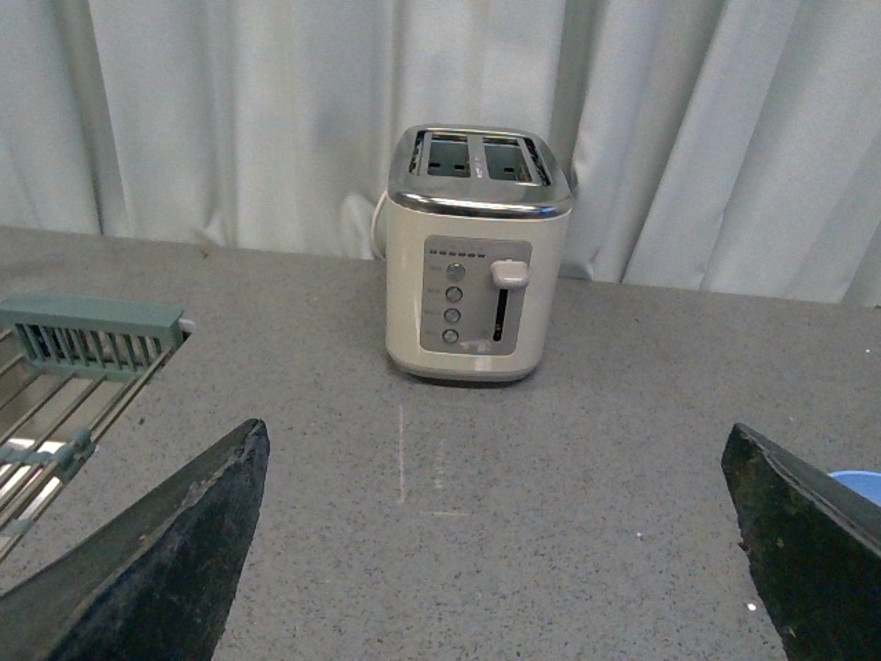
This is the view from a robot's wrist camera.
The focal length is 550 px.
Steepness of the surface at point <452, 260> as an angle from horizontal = 88 degrees
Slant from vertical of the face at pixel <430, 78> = 1 degree
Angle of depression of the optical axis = 32 degrees
